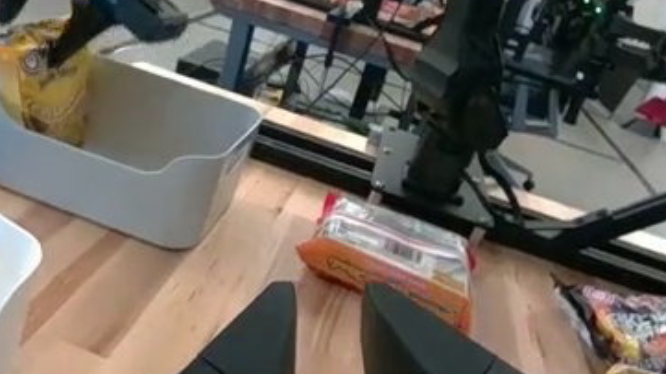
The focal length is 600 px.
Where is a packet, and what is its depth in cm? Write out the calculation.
Pixel: (369, 247)
Edge pixels: (318, 229), (469, 286)
Size in the image = √((469 - 318)² + (286 - 229)²) = 161 px
Actual size ≈ 12.0 cm
Distance from the camera = focal length · actual size / size in the image = 600 · 12.0 / 161 = 44.7 cm
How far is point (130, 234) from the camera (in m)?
0.437
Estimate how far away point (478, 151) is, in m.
0.572
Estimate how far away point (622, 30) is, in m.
1.516
